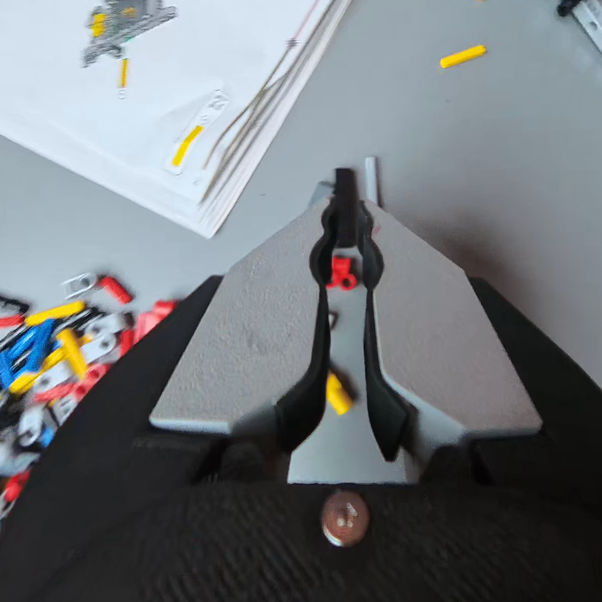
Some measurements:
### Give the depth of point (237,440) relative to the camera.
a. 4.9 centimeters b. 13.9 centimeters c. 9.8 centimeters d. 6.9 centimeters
d

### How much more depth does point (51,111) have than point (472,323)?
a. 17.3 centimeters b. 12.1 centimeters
b

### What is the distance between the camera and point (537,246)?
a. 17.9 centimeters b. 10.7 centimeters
a

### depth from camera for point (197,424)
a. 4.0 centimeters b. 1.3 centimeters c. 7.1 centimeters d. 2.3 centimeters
c

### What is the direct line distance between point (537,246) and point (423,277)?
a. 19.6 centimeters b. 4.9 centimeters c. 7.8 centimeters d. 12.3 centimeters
d

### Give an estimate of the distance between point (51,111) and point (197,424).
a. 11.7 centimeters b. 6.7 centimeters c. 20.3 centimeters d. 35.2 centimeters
c

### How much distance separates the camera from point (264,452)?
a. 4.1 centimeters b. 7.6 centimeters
b

